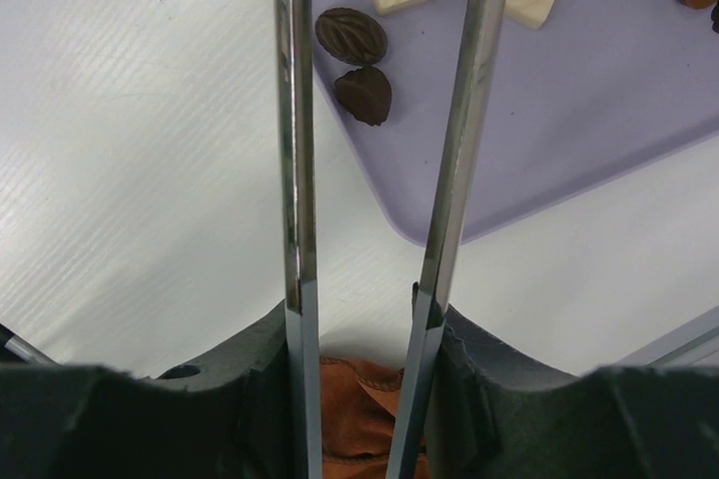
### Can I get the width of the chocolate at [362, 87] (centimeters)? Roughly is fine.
Best guess: 3 centimeters.

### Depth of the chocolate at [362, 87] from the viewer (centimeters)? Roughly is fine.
20 centimeters.

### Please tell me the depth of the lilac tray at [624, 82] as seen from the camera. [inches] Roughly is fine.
I'd estimate 9 inches.

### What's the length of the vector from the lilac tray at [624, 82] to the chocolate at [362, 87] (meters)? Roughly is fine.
roughly 0.14 meters

